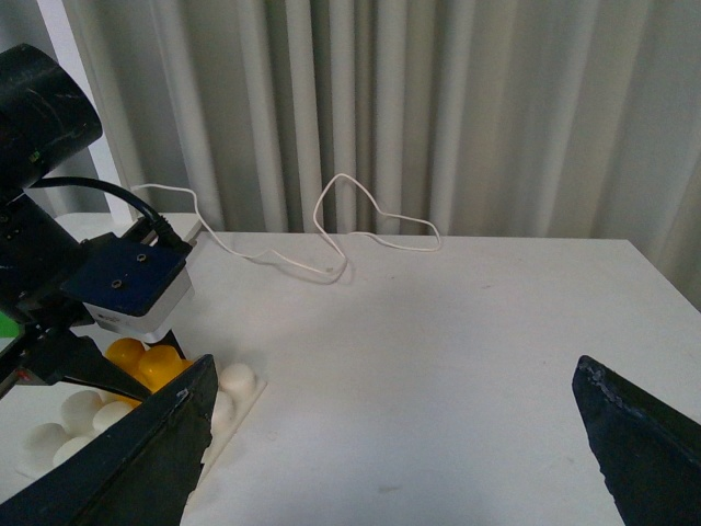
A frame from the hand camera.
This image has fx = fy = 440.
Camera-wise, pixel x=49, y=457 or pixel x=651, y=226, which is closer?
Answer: Pixel x=49, y=457
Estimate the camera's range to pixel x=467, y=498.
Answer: About 278 mm
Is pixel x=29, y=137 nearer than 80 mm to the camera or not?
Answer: Nope
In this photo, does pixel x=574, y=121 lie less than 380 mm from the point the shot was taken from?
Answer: Nope
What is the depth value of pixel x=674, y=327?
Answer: About 415 mm
